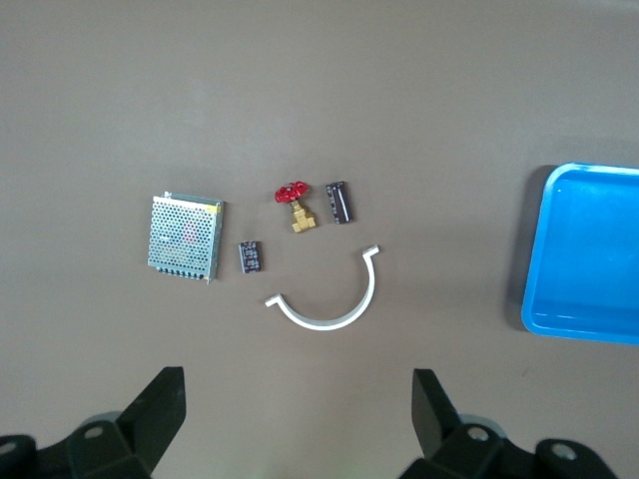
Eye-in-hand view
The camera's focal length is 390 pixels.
1. How far must the end effector move forward until its tips are level with the red-handled valve (centimeters)?
42.9
2. If I wanted my jaws lined up with the red-handled valve, how far would I slide sideways (centimeters)?
2.9 to the left
3. The dark capacitor: how far in front of the fingers, along the direction the hand points (centimeters)?
42.6
4. The dark capacitor is the target. How far do I shift sideways and vertically to align (centimeters)?
3.5 to the right, 9.1 up
